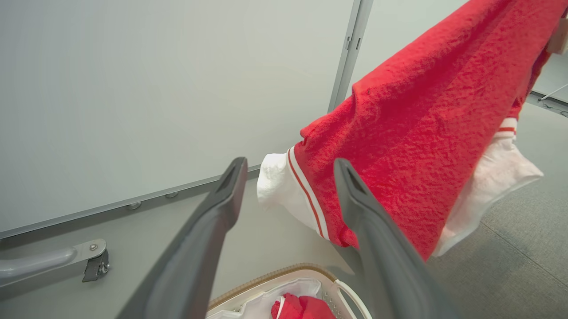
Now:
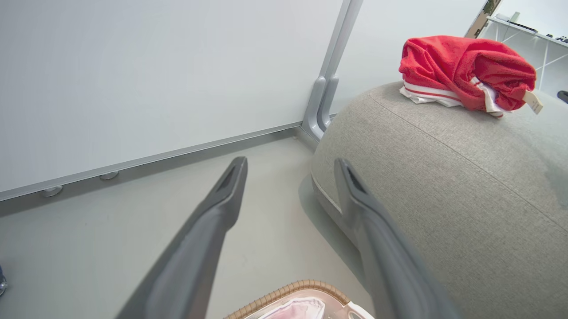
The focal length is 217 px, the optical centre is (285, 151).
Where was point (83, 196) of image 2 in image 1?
[154, 209]
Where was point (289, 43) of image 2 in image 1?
[299, 93]
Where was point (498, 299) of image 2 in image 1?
[447, 281]
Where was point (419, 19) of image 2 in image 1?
hidden
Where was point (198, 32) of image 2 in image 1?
[234, 96]
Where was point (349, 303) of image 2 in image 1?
[337, 280]
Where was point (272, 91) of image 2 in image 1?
[289, 128]
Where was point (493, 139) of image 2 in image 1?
hidden
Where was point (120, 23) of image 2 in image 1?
[187, 97]
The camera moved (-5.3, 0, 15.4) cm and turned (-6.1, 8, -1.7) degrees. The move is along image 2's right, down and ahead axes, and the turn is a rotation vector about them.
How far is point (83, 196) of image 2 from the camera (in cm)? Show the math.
Same point in image 1: (154, 209)
Lens distortion: too large to triangulate
Depth by eye ≈ 45.0 cm
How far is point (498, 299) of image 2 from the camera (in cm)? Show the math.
Same point in image 1: (447, 281)
Lens distortion: too large to triangulate
Depth by eye ≈ 25.3 cm
